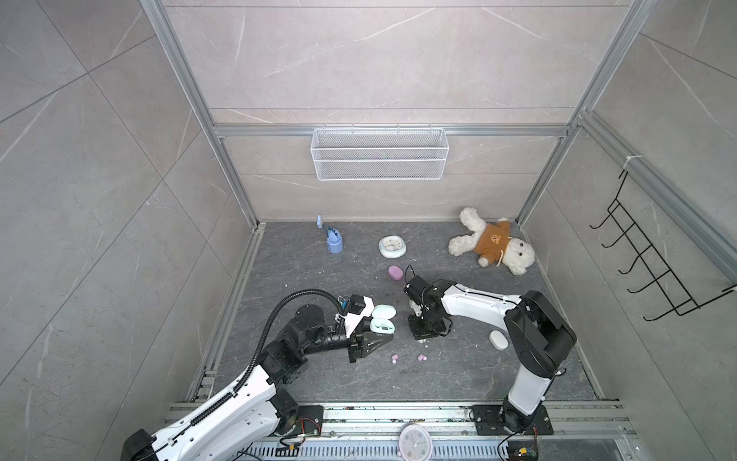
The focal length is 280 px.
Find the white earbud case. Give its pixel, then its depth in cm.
(501, 345), 86.3 cm
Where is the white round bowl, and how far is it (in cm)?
(390, 246), 111.3 cm
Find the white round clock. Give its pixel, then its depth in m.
(415, 442), 0.701 m
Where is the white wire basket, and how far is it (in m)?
(425, 158), 0.901 m
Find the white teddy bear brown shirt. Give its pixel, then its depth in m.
(494, 241), 1.057 m
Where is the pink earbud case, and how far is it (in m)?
(394, 271), 1.040 m
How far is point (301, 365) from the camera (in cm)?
55.2
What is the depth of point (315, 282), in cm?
103.5
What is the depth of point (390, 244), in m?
1.114
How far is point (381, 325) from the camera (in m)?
0.633
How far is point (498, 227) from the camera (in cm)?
108.2
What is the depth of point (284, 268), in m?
1.076
